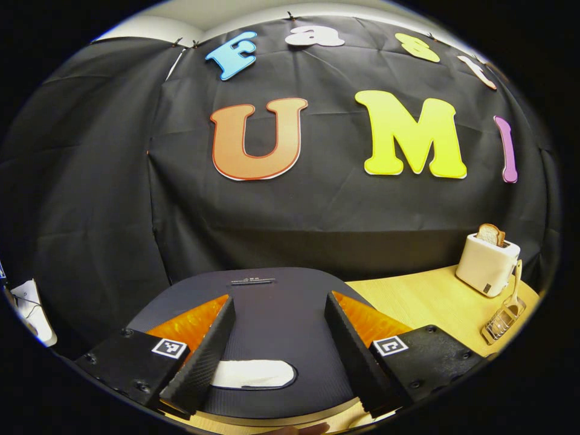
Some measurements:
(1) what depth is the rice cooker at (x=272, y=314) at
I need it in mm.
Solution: 150 mm
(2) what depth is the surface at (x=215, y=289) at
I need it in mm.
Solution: 197 mm
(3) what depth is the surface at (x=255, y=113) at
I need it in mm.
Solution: 483 mm
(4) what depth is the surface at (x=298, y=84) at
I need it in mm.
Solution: 450 mm
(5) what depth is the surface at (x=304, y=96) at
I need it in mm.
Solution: 453 mm
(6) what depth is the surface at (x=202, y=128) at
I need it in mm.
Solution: 507 mm
